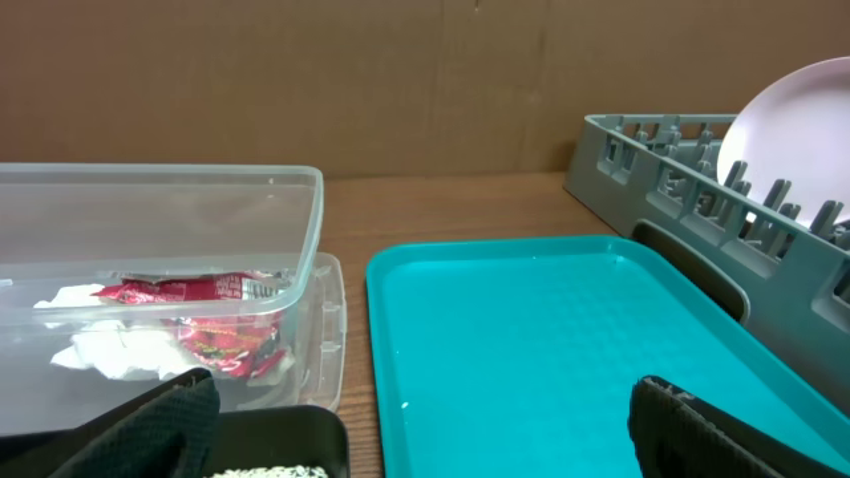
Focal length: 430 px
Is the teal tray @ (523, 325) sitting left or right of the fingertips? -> Right.
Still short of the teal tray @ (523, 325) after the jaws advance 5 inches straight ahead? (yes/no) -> Yes.
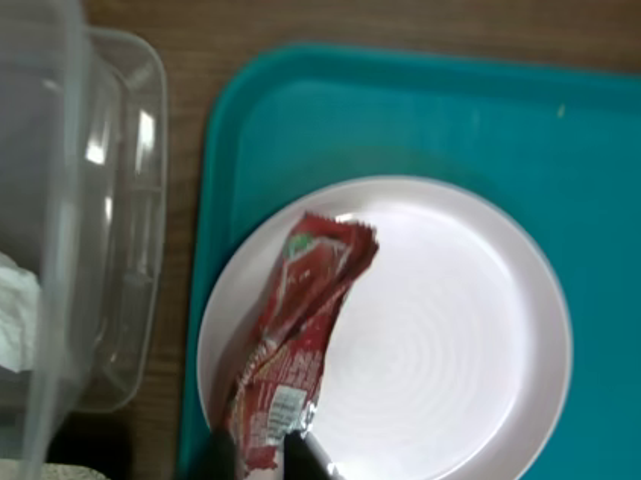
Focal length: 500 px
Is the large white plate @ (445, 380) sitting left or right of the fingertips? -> Right.
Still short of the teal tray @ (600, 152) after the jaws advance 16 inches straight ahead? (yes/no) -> No.
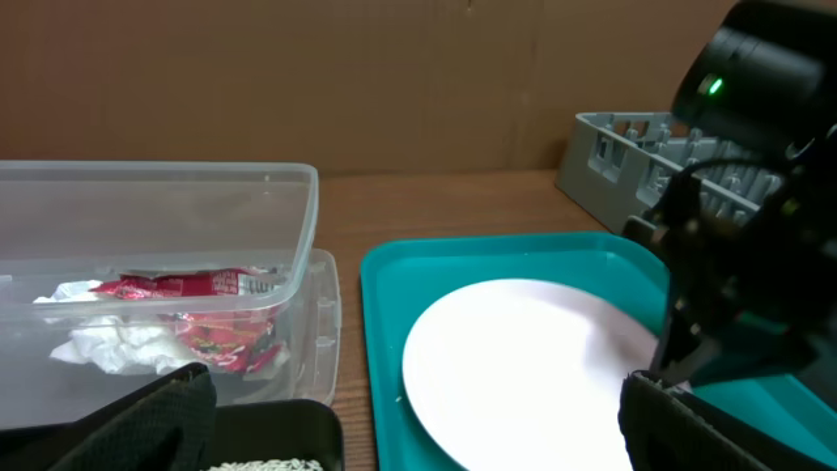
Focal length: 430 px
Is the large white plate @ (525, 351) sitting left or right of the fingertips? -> Right.
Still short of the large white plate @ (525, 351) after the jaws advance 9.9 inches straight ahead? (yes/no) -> No.
